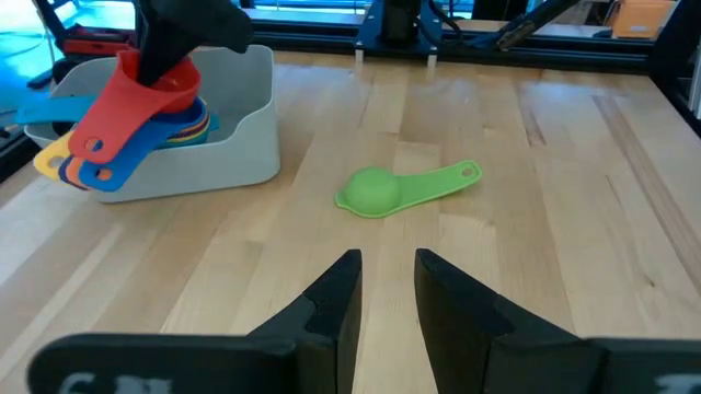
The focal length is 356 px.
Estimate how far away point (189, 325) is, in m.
0.248
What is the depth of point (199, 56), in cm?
37.5
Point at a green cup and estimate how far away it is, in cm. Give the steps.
Position in the image: (378, 194)
Edge pixels: (335, 195), (471, 186)
Apparent span = sqrt((471 - 335)^2 + (195 - 186)^2) = 136 px
Real span: about 12.7 cm
Depth = focal length * real span / apparent span = 356 * 12.7 / 136 = 33.2 cm
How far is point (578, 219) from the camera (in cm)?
30.8
